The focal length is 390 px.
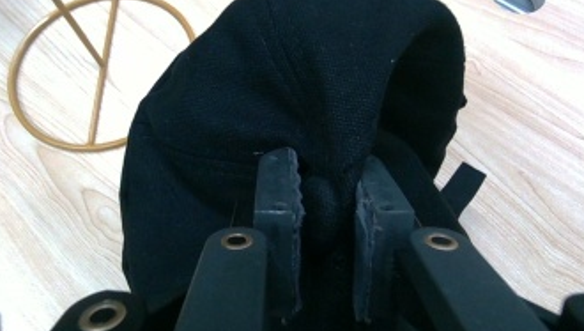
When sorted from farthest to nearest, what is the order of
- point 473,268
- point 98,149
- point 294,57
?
point 98,149 → point 294,57 → point 473,268

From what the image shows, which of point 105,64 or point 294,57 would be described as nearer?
point 294,57

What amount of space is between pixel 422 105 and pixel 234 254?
128mm

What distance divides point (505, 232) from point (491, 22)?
0.614 ft

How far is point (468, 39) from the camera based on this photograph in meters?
0.331

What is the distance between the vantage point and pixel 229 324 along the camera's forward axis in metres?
0.052

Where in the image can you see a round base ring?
(76, 76)

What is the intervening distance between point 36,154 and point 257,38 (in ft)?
0.851

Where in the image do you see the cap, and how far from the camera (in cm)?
(299, 87), 10.5 cm

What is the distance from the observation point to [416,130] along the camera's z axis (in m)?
0.174

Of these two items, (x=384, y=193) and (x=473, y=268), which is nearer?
(x=473, y=268)

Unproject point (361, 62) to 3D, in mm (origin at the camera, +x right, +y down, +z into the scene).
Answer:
(18, -26, 97)

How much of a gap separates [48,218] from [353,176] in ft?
0.873

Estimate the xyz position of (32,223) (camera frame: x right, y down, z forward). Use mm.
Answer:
(-187, 42, 273)

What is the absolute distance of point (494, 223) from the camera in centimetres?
27.4

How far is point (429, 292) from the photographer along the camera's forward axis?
0.061 m

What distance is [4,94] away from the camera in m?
0.310

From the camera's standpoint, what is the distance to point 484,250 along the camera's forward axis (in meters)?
0.268

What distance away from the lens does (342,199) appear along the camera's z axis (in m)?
0.092
